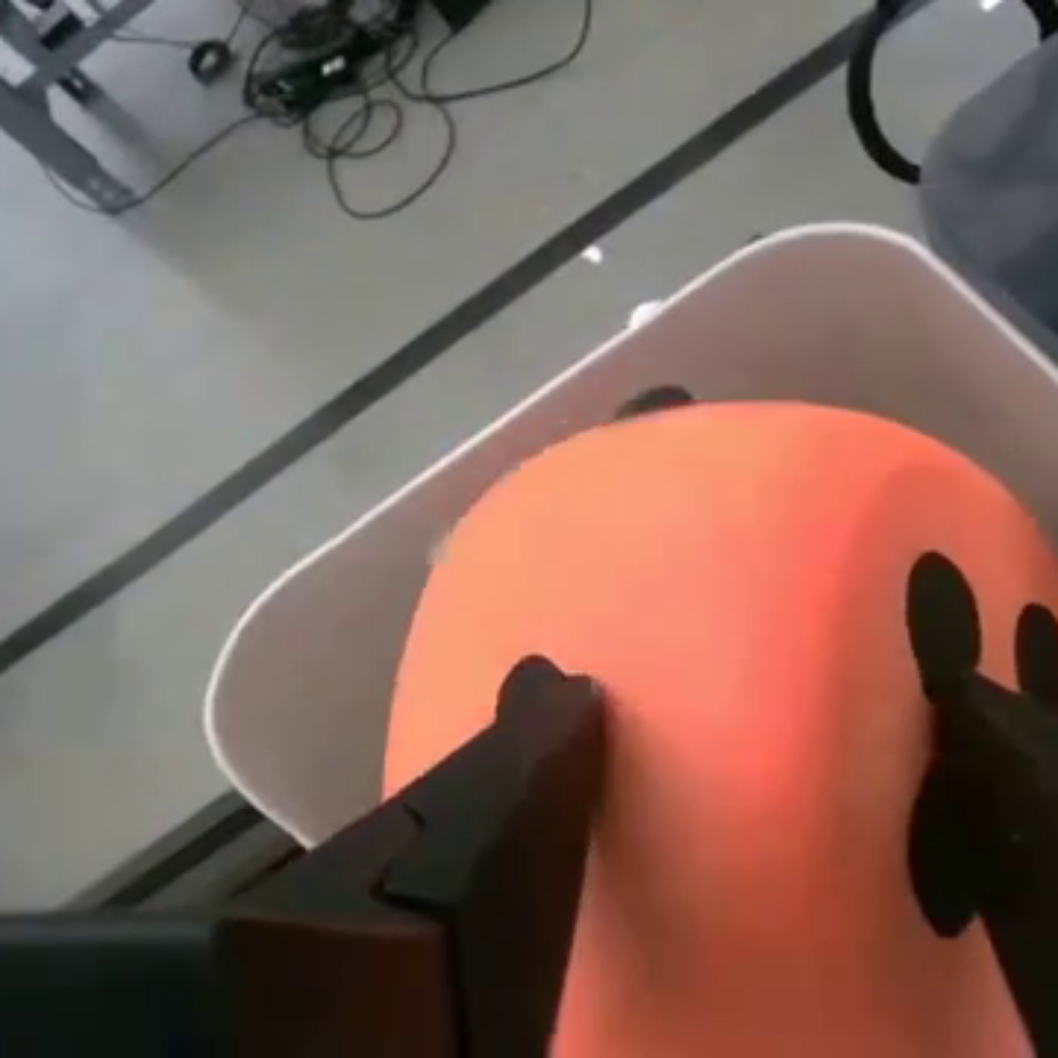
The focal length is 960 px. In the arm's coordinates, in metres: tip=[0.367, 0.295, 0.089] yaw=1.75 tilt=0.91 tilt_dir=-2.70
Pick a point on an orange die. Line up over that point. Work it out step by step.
Orange die: pixel (721, 677)
Where the gripper would land: (757, 704)
Error right in the image ≈ 0.000 m
Error up in the image ≈ -0.002 m
Image right, in the arm's axes = (cos(yaw), sin(yaw)) = (cos(1.75), sin(1.75)) = (-0.178, 0.984)
Image up, in the arm's axes = (-sin(yaw), cos(yaw)) = (-0.984, -0.178)
Move = error right × image right + error up × image up = 0.000 × (-0.178, 0.984) + (-0.002) × (-0.984, -0.178) = (0.002, 0.000) m
New position = tip + move = (0.367, 0.295) + (0.002, 0.000) = (0.369, 0.295) m
Distance to move = √(0.002² + 0.000²) = 0.002 m
Lined up to begin with (within 0.02 m)? 0.002 < 0.02, so yes
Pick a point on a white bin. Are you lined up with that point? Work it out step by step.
White bin: pixel (310, 636)
Where the gripper would land: (757, 704)
Error right in the image ≈ -0.078 m
Error up in the image ≈ 0.025 m
Image right, in the arm's axes = (cos(yaw), sin(yaw)) = (cos(1.75), sin(1.75)) = (-0.178, 0.984)
Image up, in the arm's axes = (-sin(yaw), cos(yaw)) = (-0.984, -0.178)
Move = error right × image right + error up × image up = -0.078 × (-0.178, 0.984) + 0.025 × (-0.984, -0.178) = (-0.011, -0.081) m
New position = tip + move = (0.367, 0.295) + (-0.011, -0.081) = (0.356, 0.214) m
Distance to move = √((-0.011)² + (-0.081)²) = 0.082 m
Lined up (within 0.02 m)? 0.082 ≥ 0.02, so no
